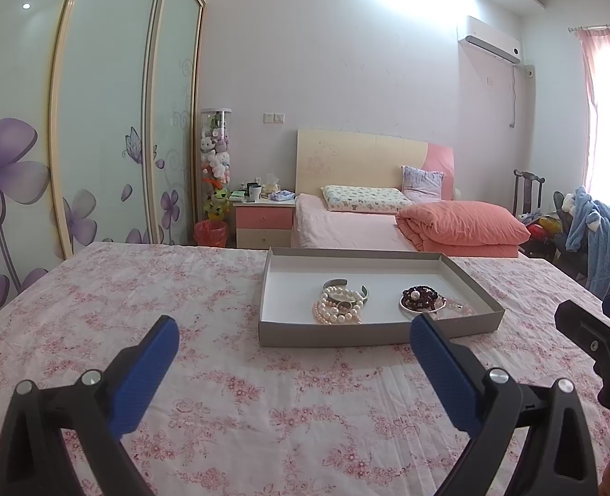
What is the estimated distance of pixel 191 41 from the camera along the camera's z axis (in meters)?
1.678

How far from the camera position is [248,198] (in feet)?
7.031

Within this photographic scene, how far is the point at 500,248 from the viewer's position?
127.8 centimetres

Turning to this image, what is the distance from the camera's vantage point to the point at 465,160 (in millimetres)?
2420

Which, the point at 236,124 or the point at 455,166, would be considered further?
the point at 455,166

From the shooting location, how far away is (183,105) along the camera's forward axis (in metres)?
1.832

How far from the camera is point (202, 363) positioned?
10.26 inches

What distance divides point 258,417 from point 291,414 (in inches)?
1.16

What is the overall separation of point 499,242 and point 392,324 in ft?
4.488

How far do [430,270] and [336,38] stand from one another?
7.723 feet

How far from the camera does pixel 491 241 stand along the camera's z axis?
1.254 meters

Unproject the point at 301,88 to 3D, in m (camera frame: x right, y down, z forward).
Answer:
(-0.024, -1.344, 2.098)

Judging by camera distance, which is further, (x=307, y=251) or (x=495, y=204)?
(x=495, y=204)

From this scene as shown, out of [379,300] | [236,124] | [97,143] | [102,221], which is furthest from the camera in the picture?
[236,124]

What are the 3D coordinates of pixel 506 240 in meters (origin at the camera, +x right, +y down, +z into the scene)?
(1.104, -0.035, 1.251)

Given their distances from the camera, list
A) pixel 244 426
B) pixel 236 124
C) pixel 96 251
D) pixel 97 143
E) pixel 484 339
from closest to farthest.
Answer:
1. pixel 244 426
2. pixel 484 339
3. pixel 96 251
4. pixel 97 143
5. pixel 236 124

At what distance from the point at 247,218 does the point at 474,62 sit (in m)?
2.779

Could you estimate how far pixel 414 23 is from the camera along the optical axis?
6.156 feet

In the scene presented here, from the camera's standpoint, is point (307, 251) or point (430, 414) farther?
point (307, 251)

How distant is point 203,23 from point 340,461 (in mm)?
2825

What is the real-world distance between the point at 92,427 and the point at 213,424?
7.37 inches

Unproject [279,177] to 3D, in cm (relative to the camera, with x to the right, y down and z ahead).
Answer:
(-21.7, -60.9, 236.9)

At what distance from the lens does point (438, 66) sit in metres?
2.056
